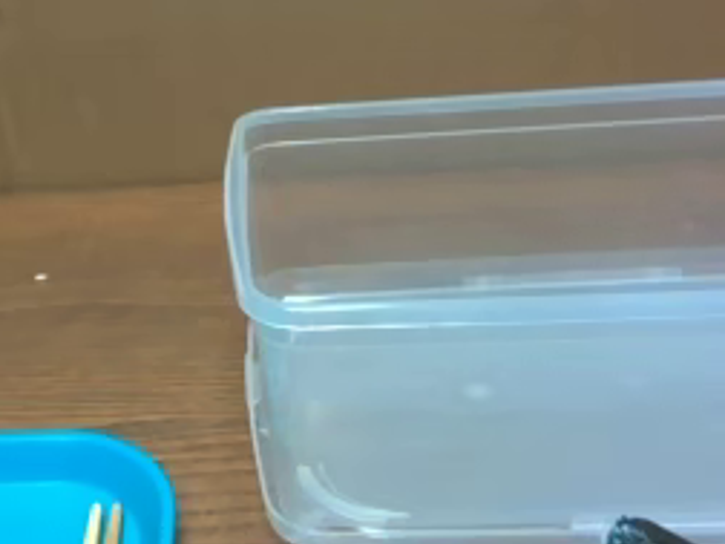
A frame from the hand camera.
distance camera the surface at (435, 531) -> 35.5 centimeters
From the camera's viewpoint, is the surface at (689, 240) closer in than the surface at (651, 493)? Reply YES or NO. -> NO
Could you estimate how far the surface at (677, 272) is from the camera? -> 52.2 centimeters
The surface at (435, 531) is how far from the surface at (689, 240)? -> 24.0 centimeters
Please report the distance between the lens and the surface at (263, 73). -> 60.0 centimeters
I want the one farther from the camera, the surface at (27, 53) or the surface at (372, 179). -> The surface at (27, 53)
